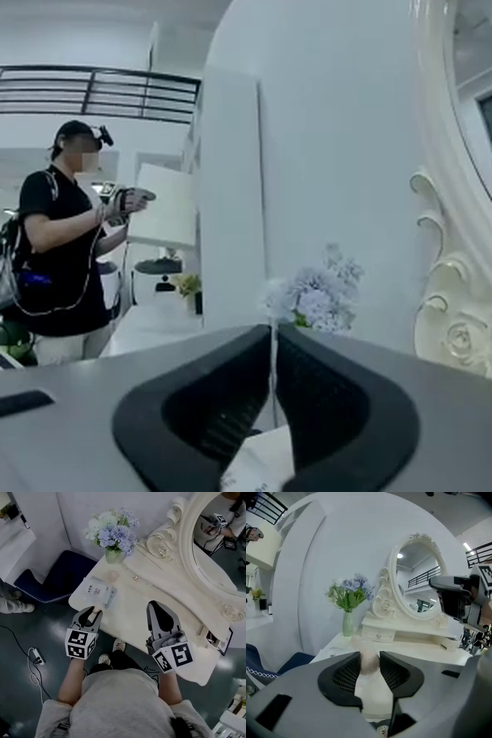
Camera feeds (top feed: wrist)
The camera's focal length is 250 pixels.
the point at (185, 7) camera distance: 3.13 meters
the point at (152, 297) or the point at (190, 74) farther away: the point at (190, 74)
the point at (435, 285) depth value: 0.29 meters
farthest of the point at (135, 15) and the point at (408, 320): the point at (135, 15)
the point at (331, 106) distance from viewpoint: 0.51 meters
